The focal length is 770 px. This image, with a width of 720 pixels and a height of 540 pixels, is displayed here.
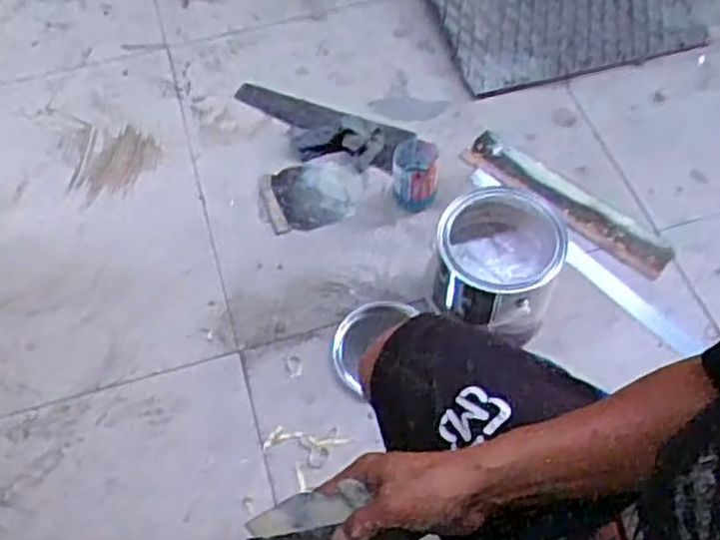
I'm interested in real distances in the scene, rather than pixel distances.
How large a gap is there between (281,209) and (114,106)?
33.0cm

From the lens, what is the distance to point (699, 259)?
3.345 feet

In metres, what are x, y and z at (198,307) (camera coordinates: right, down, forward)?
(-0.212, 0.050, 1.010)

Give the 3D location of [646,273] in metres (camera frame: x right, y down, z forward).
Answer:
(0.377, 0.005, 1.017)

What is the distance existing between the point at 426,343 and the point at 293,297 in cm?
42.6

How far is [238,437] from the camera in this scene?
0.92 meters

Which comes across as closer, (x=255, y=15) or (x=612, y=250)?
(x=612, y=250)

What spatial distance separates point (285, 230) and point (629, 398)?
63.6cm

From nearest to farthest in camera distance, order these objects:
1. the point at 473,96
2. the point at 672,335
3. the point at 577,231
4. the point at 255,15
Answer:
the point at 672,335
the point at 577,231
the point at 473,96
the point at 255,15

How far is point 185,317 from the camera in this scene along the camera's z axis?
3.288 feet

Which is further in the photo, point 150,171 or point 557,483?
point 150,171

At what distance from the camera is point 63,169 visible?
1.15 m

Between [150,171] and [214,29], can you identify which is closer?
[150,171]

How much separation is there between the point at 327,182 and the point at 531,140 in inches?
12.27

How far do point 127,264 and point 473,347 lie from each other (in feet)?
1.94

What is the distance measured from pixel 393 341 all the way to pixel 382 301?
0.39 metres

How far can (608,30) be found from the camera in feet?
4.13

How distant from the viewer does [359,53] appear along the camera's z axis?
1251 mm

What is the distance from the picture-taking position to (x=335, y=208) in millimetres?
1102

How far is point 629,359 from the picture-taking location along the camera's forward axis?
0.95 meters

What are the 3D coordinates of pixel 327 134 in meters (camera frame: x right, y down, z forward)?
(-0.049, -0.201, 1.142)

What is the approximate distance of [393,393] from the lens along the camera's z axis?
602 millimetres

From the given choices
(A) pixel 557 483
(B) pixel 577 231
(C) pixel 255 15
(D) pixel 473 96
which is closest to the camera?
(A) pixel 557 483
